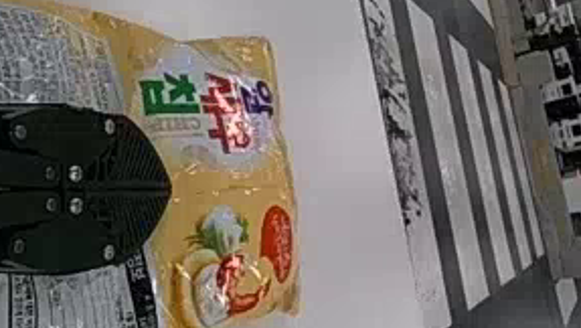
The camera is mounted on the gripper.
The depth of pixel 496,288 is 11 ft.
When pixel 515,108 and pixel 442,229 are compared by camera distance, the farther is pixel 515,108.
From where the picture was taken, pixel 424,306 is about 8 ft away.
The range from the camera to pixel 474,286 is 10 ft.
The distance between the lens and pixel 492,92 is 16 ft.
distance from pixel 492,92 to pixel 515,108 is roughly 4 ft
